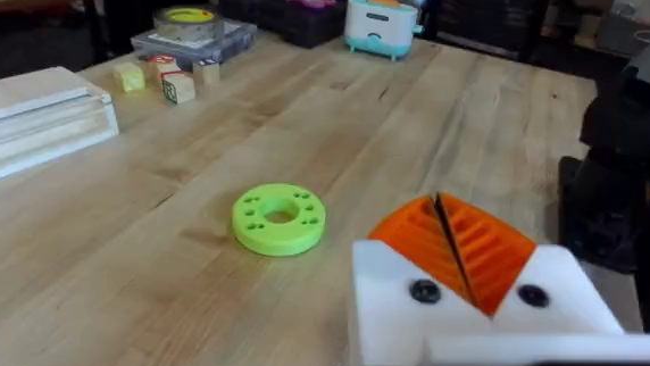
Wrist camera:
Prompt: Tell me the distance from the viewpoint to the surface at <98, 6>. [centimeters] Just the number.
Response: 251.7

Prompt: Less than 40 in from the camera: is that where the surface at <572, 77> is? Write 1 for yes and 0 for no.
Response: 1

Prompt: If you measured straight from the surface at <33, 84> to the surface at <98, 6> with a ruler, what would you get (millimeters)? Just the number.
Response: 2460

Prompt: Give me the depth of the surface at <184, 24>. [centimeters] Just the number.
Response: 67.3

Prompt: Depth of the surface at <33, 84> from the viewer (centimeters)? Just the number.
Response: 48.3

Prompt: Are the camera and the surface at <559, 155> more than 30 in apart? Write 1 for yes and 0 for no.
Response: 0

